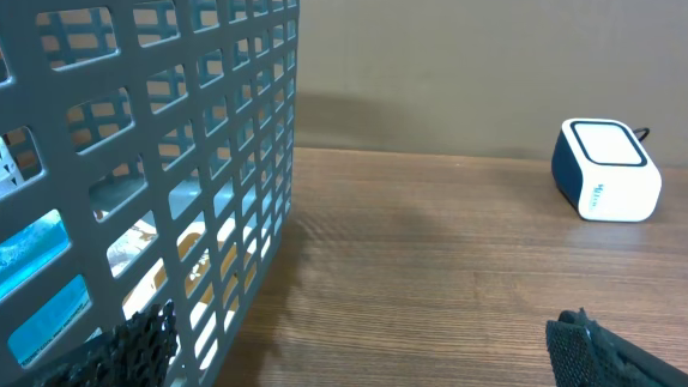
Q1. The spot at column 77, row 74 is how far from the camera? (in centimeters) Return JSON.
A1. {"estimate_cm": 10.6}

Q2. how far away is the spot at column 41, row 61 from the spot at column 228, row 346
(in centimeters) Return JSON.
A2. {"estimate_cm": 22.9}

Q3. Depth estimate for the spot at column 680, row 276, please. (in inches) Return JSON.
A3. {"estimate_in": 14.3}

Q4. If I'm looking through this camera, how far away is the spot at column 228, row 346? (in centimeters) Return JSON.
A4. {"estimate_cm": 27.6}

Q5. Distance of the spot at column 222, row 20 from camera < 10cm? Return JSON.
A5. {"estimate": false}

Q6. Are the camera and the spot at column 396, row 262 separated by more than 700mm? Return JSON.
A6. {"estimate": false}

